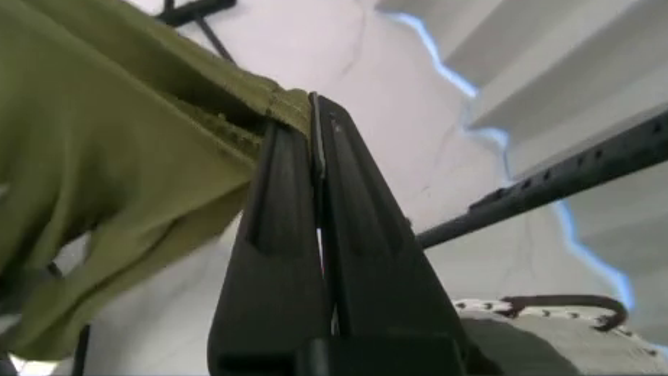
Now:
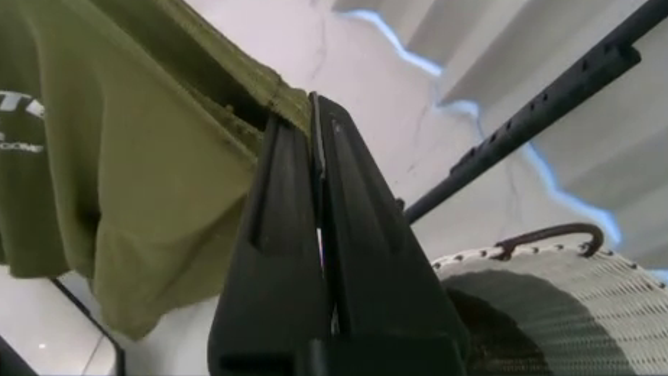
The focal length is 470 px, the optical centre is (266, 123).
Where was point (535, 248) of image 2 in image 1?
[547, 311]
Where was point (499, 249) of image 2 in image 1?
[507, 305]
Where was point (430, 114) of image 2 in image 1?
[455, 137]
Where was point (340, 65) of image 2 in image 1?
[372, 67]
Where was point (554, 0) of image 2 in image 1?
[618, 42]
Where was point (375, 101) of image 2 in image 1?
[401, 112]
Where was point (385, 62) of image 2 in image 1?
[419, 73]
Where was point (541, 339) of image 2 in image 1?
out of view
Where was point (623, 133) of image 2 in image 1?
[662, 198]
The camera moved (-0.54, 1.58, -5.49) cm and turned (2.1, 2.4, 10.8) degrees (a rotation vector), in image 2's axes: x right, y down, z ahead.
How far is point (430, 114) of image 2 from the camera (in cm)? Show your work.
Match in image 1: (455, 137)
Lens distortion: small
Corrected for the turn = (455, 137) rotated by (-2.1, -2.4, -10.8) degrees = (434, 120)
Disparity in y = 120 - 114 = 6 px, too small to triangulate
Depth by eye ≈ 132.6 cm
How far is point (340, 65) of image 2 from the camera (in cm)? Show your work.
Match in image 1: (372, 67)
Lens distortion: small
Corrected for the turn = (372, 67) rotated by (-2.1, -2.4, -10.8) degrees = (341, 68)
Disparity in y = 68 - 65 = 3 px, too small to triangulate
Depth by eye ≈ 135.4 cm
